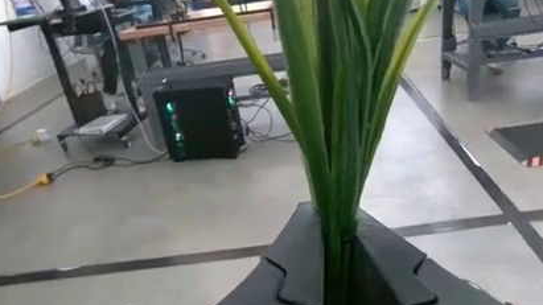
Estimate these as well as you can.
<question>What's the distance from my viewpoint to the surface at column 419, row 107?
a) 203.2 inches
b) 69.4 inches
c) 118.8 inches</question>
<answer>c</answer>
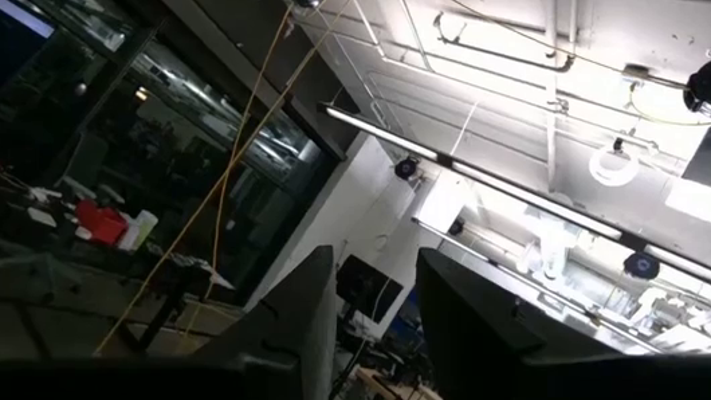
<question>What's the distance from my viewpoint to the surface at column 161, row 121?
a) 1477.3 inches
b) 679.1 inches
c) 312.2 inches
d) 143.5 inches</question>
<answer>d</answer>
